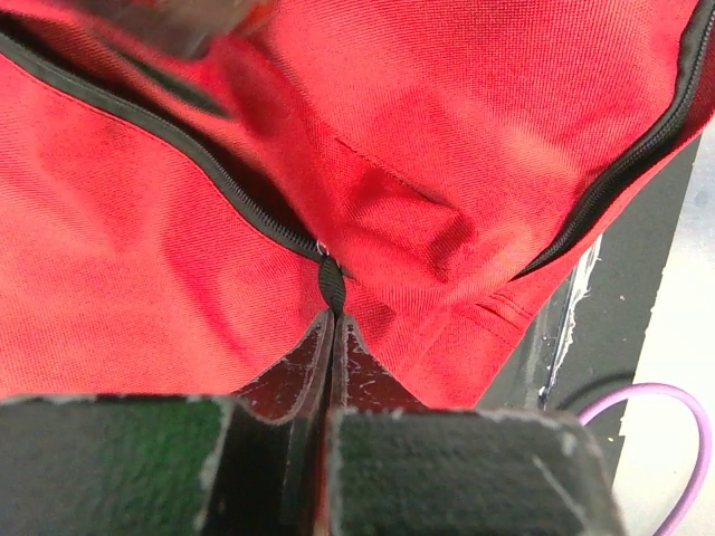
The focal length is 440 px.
The distance from the camera to the zipper track @ <169, 139> is 173 mm.
In this image, the depth of point <317, 42> is roughly 167 mm.
Point <422, 44> lies at a distance from the zipper track @ <169, 139> of about 107 mm.
When point <316, 343> and point <466, 212> are compared by distance to the camera, the closer is point <316, 343>.
